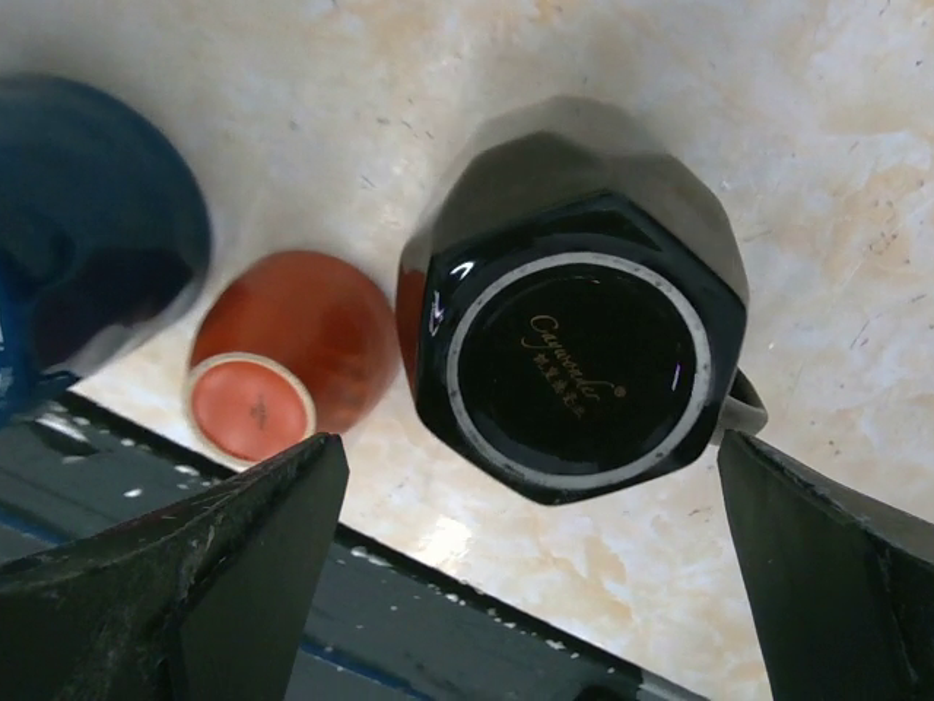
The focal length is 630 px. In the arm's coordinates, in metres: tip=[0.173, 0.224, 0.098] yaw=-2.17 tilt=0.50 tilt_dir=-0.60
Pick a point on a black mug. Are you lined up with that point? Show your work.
Black mug: at (575, 285)
Spot straight below the gripper: (530, 441)
Offset right in the image: about 0.008 m
Offset up in the image: about 0.045 m
Image right, in the arm's axes = (cos(yaw), sin(yaw)) = (cos(-2.17), sin(-2.17)) = (-0.564, -0.826)
Image up, in the arm's axes = (-sin(yaw), cos(yaw)) = (0.826, -0.564)
Move = offset right * image right + offset up * image up = 0.008 * (-0.564, -0.826) + 0.045 * (0.826, -0.564) = (0.033, -0.032) m
Goal = tip + move = (0.173, 0.224) + (0.033, -0.032) = (0.206, 0.192) m
Length of the move = sqrt(0.033^2 + (-0.032)^2) = 0.046 m
Lined up (within 0.02 m)? 0.046 >= 0.02, so no
